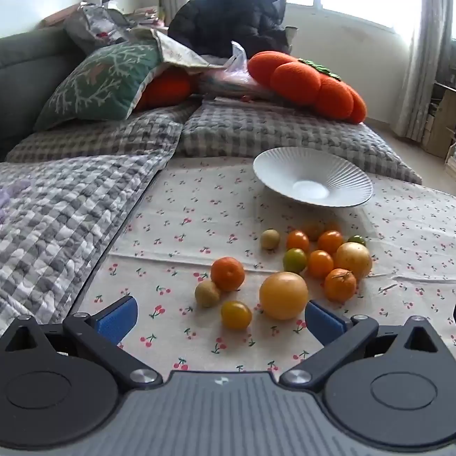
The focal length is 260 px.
If a push sent the small tan round fruit at [206, 293] sliding toward the large yellow fruit at [284, 293], which direction would it head from the camera's viewpoint, right or left?
A: right
B: left
A
From the camera's view, which side of the large yellow fruit at [284, 293] faces away from the small tan round fruit at [206, 293], right or left, so a sideways reach there won't hit the small tan round fruit at [206, 293]?
A: left
B: right
B
Placing a thin print of this photo face down on a lightbox and looking down through the paper, which side would the green patterned pillow at [107, 84] appear on: left or right?
A: right
B: left
A
